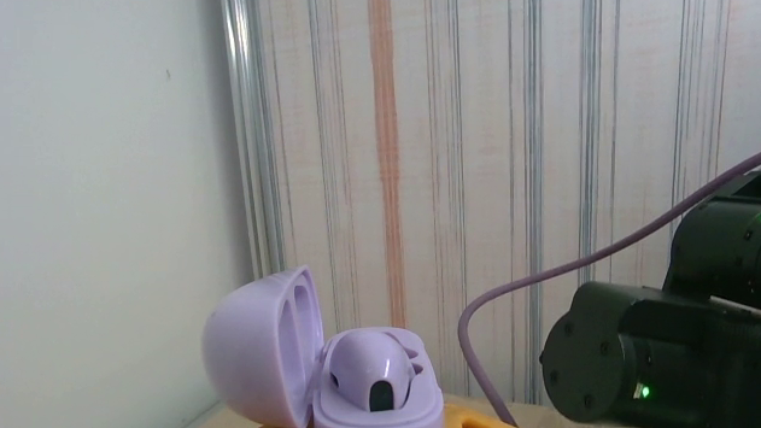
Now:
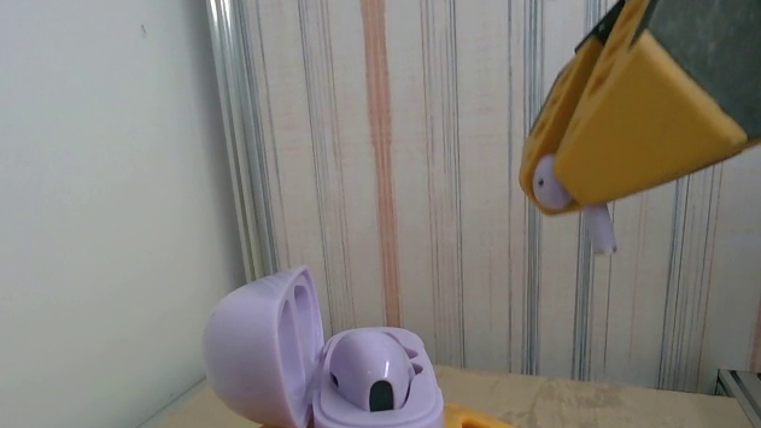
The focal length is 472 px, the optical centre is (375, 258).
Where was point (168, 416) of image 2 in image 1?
out of view
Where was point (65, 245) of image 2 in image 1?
[90, 274]
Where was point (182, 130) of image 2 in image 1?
[201, 166]
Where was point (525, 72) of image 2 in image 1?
[525, 115]
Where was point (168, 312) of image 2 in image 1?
[182, 339]
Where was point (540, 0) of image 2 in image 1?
[539, 51]
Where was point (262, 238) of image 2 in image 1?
[274, 267]
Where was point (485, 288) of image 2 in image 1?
[489, 319]
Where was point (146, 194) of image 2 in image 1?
[166, 226]
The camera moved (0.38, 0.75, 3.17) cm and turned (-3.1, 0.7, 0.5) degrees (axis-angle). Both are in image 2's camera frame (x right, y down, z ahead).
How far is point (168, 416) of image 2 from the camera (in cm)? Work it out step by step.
Same point in image 1: out of view, so can't triangulate
Depth by eye ≈ 64.6 cm
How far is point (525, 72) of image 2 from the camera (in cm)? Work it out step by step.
Same point in image 1: (525, 115)
Lens distortion: small
Without the rotation = (525, 115) rotated by (3.1, -0.7, -0.5) degrees = (520, 86)
Shift in y = 86 - 72 = 14 px
Pixels from centre = 86 - 258 = -172 px
Depth = (focal length × move down - pixels from centre × move ahead) / shift = (472 × 0.75 - (-172) × 3.17) / 14 = (354 - (-545.24)) / 14 = 899.24 / 14 = 64.2 cm
